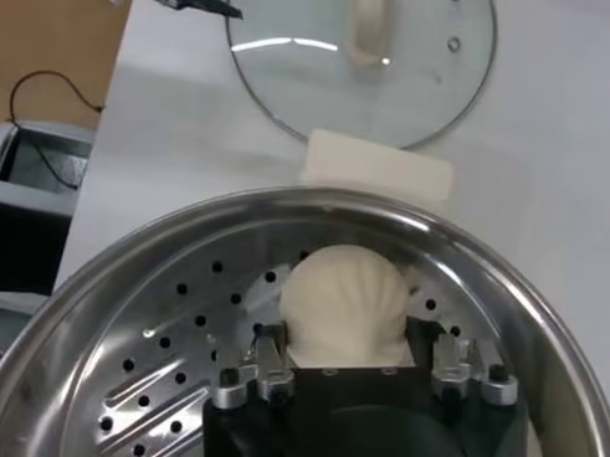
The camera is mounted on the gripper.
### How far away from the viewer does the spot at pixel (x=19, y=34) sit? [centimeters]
It's about 121.9 cm away.

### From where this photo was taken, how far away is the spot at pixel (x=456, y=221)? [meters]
Approximately 0.398 m.

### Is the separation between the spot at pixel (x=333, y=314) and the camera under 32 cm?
Yes

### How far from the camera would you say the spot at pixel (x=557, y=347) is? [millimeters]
198 mm from the camera.

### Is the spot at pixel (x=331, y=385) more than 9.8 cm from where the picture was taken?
Yes

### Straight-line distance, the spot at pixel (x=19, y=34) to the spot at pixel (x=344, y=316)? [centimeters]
That's roughly 143.3 cm.

